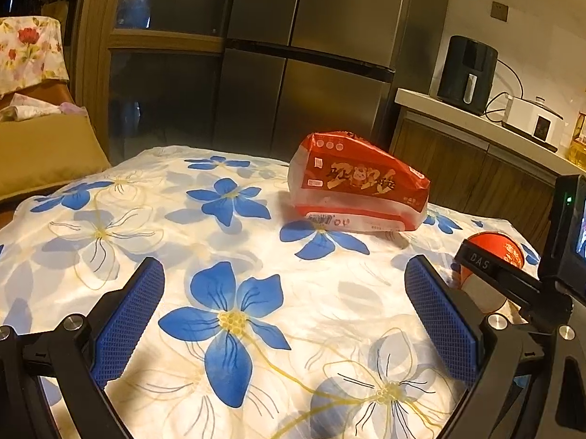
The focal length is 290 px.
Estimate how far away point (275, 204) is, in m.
0.35
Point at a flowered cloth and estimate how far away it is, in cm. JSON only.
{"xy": [284, 359], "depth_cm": 16.0}
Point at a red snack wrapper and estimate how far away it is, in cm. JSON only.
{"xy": [345, 184], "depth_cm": 31.2}
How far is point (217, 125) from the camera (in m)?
1.24
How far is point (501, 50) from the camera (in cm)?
99.2
